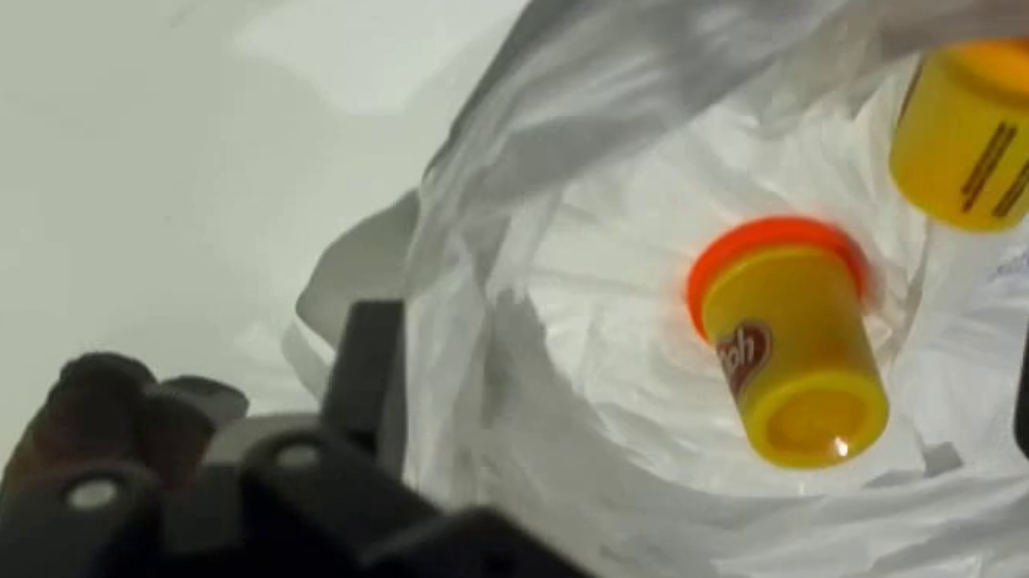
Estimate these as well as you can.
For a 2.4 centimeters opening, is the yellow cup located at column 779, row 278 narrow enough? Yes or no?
no
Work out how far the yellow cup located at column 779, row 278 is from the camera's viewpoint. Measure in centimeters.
31.8 centimeters
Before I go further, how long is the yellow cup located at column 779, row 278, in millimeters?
68 millimeters
